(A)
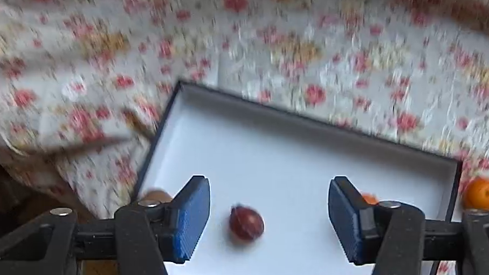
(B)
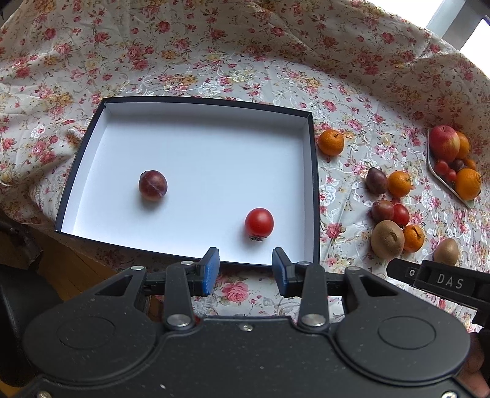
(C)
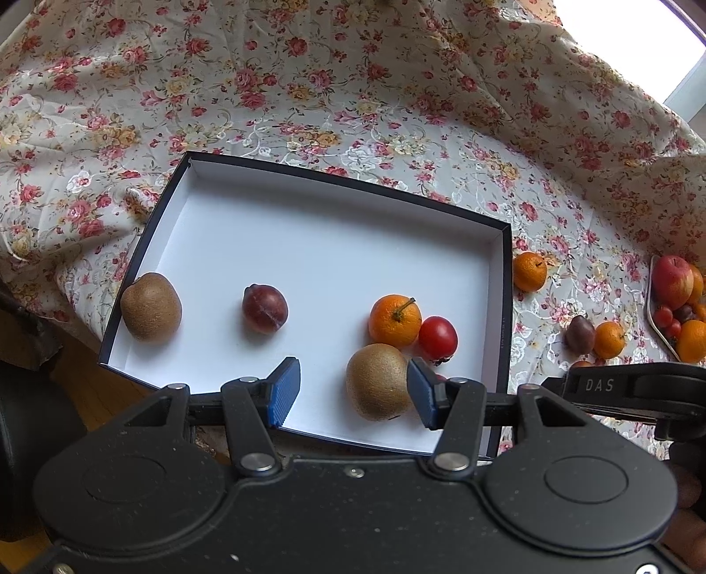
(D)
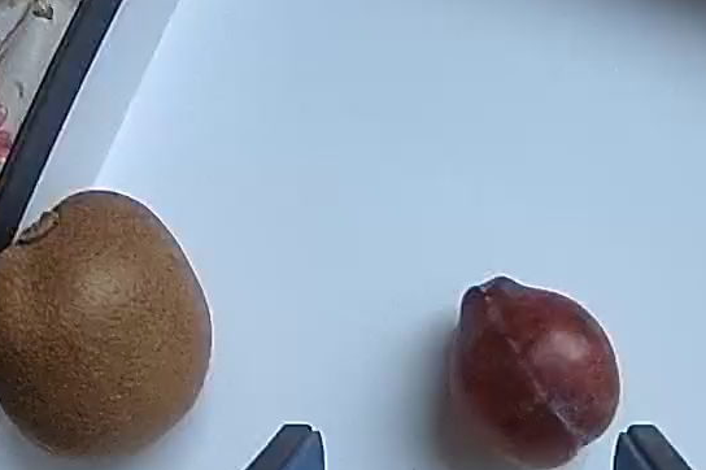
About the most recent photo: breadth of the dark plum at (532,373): 3.8 centimeters
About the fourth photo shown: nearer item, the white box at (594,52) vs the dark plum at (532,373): the dark plum
